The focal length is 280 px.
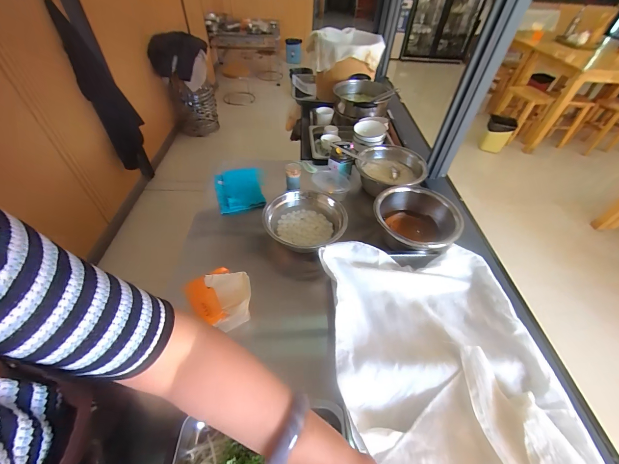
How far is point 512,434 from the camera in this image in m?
0.43

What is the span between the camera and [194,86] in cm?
232.8

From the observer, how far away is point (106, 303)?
22.2 centimetres

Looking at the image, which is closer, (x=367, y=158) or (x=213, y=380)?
(x=213, y=380)

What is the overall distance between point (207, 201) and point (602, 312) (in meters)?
2.90

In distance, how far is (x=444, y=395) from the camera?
46.3cm

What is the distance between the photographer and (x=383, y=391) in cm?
46.9

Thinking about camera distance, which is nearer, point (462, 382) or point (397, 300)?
point (462, 382)

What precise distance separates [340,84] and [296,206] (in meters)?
0.83

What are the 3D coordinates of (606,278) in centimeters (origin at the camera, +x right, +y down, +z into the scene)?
(206.7, 32.3, 193.8)

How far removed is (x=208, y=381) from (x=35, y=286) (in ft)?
0.55

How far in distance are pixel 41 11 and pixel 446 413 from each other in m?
2.06

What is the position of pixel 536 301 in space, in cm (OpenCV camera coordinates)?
(174.0, 53.1, 212.8)

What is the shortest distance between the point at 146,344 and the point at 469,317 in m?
0.58

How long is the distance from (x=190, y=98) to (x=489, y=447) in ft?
9.45

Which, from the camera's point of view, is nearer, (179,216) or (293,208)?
(293,208)

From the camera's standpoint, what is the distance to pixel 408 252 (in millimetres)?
669

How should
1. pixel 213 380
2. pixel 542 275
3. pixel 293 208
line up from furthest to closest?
pixel 542 275 → pixel 293 208 → pixel 213 380

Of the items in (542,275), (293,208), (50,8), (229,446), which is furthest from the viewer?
(542,275)

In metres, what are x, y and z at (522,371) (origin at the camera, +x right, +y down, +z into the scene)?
(0.373, 0.245, 0.488)

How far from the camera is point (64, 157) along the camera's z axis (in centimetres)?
137.4

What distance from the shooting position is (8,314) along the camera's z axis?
0.17 metres

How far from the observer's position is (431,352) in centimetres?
49.9
